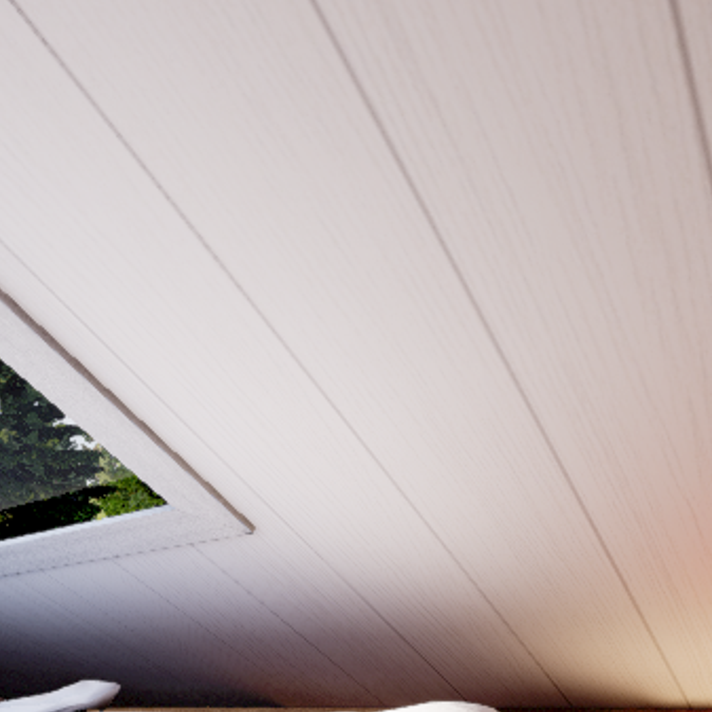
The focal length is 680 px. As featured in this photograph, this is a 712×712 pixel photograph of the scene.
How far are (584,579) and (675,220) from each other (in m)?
0.62

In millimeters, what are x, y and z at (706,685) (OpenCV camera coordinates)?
(654, 613, 1160)

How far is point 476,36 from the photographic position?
57cm

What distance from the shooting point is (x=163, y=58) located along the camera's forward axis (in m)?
0.64

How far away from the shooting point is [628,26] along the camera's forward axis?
54cm

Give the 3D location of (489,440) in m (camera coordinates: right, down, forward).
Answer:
(0.17, 0.11, 0.86)

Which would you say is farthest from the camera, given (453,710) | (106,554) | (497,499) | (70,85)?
(106,554)

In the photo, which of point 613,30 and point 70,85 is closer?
point 613,30

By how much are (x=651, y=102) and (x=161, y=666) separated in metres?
1.73

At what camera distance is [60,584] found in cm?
149

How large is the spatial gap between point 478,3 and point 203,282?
400mm

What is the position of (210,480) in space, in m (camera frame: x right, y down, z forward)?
(-0.23, 0.20, 1.06)

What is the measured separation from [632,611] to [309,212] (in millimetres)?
828

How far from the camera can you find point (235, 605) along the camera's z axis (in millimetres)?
1362

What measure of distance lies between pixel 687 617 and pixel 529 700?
504 mm

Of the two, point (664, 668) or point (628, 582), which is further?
point (664, 668)

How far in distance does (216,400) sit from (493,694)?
962 mm

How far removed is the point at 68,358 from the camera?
926 mm

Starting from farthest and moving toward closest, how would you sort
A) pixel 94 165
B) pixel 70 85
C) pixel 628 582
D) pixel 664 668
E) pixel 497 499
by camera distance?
pixel 664 668 > pixel 628 582 > pixel 497 499 > pixel 94 165 > pixel 70 85

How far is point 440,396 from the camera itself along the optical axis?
826mm

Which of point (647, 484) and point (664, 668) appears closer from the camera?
point (647, 484)

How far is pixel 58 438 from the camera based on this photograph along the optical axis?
39.7m

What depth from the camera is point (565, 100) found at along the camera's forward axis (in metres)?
0.58
